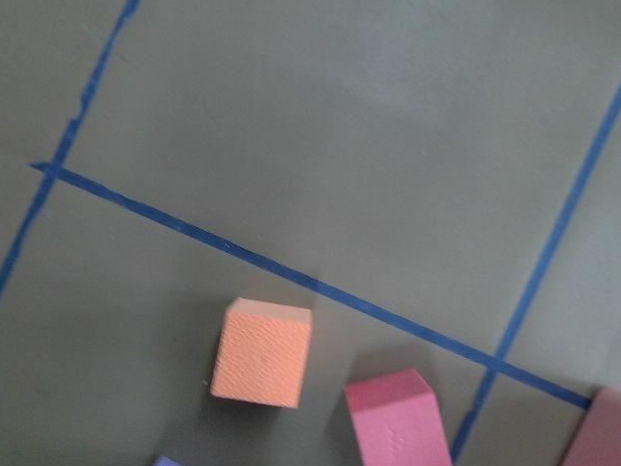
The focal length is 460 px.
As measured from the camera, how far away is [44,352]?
373mm

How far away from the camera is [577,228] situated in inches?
14.96

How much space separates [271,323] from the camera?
31.6 centimetres

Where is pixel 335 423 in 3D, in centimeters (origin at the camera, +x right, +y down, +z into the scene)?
(2.0, 15.7, 37.8)

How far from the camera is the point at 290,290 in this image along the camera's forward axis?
376 millimetres

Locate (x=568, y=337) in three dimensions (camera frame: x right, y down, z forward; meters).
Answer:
(0.215, 0.087, 0.381)

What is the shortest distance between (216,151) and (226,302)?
12.4 centimetres

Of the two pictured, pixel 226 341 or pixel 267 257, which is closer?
pixel 226 341

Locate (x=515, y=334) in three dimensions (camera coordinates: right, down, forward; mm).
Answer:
(170, 84, 380)

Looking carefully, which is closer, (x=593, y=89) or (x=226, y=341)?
(x=226, y=341)

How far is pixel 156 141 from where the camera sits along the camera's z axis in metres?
0.373

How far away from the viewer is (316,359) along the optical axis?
0.377 m

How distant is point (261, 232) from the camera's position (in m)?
0.375

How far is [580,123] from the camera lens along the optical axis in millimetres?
379

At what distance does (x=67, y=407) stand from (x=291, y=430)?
0.184 metres

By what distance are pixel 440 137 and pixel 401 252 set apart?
0.328 ft

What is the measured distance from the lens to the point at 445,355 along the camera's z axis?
379mm

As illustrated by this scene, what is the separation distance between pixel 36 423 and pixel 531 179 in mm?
454

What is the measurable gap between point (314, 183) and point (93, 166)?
0.180 meters

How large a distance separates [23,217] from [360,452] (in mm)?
335
